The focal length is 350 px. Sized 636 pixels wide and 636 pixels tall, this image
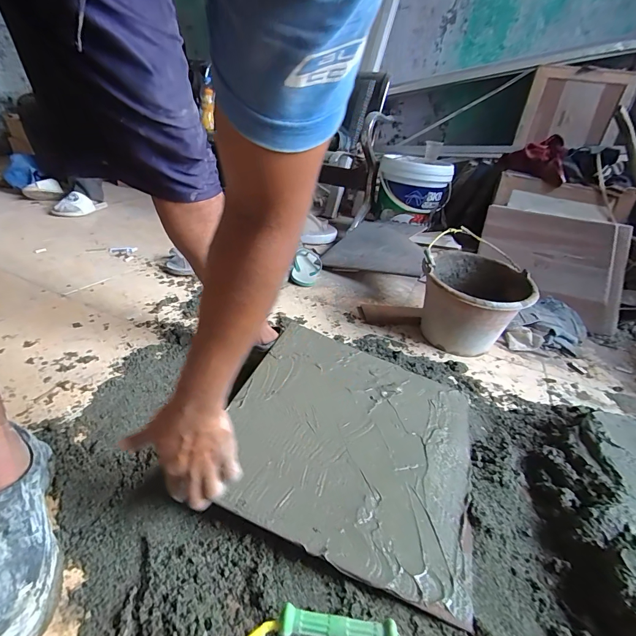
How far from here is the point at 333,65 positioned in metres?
0.207

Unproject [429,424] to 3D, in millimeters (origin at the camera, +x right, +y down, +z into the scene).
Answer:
(202, 192, 636)

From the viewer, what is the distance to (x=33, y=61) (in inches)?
18.21

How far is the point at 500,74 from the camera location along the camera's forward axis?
1906 millimetres

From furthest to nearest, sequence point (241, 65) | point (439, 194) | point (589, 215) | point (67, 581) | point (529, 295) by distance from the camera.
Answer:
point (439, 194), point (589, 215), point (529, 295), point (67, 581), point (241, 65)

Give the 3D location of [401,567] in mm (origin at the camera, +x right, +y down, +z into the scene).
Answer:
(104, 312, 440)

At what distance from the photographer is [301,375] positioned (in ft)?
2.155

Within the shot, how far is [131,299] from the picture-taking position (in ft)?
3.175

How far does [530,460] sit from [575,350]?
54.6 centimetres

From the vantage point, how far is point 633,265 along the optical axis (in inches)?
52.41

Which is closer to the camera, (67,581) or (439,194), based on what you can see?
(67,581)

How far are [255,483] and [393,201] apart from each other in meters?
1.328

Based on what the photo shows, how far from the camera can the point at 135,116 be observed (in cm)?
45.6

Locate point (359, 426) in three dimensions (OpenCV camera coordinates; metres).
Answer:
(0.070, 0.184, 0.599)

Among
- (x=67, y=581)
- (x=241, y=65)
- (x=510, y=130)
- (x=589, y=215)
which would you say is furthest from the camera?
(x=510, y=130)

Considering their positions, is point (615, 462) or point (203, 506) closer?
point (203, 506)

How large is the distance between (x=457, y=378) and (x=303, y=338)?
0.378 metres

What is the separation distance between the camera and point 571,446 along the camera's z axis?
611 mm

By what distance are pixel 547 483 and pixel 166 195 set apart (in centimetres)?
76.5

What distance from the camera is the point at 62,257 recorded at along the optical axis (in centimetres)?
112.9

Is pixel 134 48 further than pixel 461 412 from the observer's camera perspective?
No

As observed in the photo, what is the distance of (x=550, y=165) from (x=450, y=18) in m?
1.333

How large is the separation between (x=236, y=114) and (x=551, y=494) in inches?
26.73
